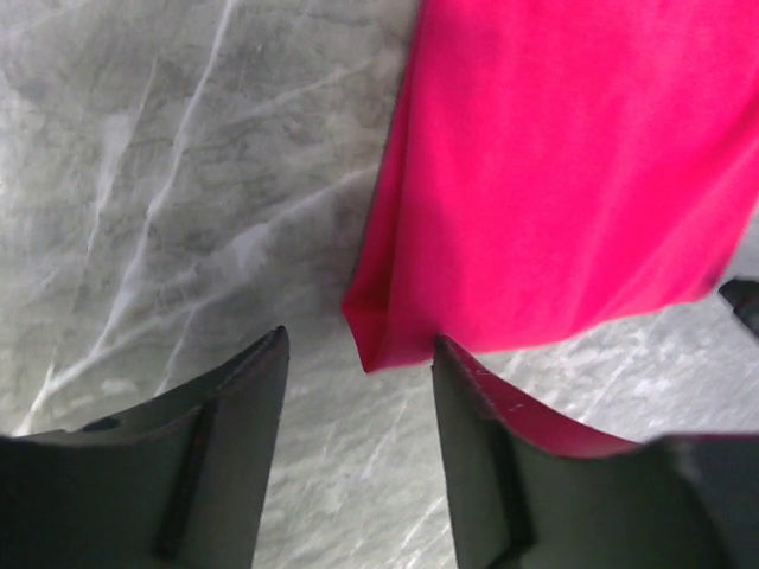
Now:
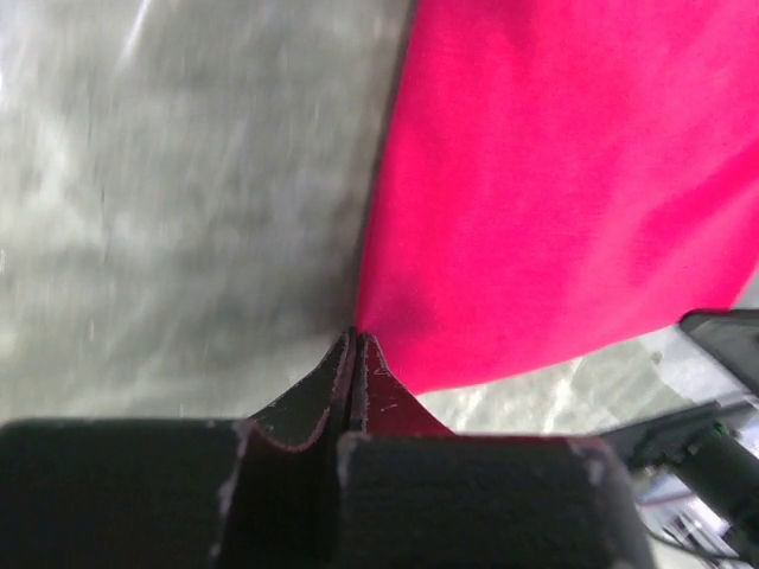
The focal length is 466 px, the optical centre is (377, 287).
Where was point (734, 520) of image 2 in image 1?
out of view
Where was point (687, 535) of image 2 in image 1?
out of view
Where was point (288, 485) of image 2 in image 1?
on the gripper
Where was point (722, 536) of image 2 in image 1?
out of view
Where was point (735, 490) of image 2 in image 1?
out of view
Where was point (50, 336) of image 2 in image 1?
out of view
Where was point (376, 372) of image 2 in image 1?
on the gripper
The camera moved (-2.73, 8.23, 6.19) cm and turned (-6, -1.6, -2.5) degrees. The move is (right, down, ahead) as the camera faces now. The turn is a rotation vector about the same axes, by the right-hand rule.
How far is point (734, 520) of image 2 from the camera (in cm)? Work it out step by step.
In image 1: out of view, so can't triangulate
Depth ≈ 39.2 cm
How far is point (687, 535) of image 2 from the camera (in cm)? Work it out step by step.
In image 1: out of view, so can't triangulate
Depth ≈ 69.2 cm
